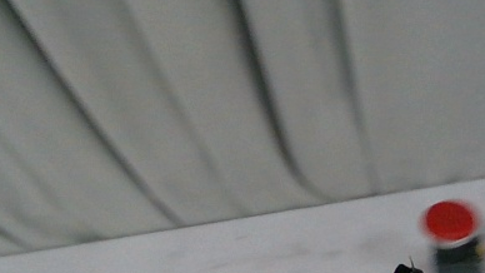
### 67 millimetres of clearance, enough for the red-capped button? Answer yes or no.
yes

